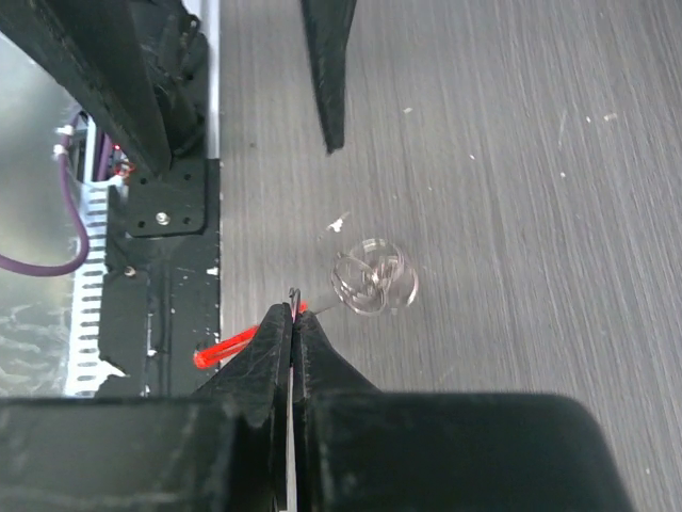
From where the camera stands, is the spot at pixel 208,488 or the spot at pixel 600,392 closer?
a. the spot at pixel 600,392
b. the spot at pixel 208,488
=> b
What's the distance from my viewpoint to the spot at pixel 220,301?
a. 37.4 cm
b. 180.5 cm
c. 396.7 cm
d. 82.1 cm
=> a
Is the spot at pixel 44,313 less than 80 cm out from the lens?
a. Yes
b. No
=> a
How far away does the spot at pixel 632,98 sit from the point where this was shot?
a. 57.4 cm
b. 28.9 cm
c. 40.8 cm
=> c
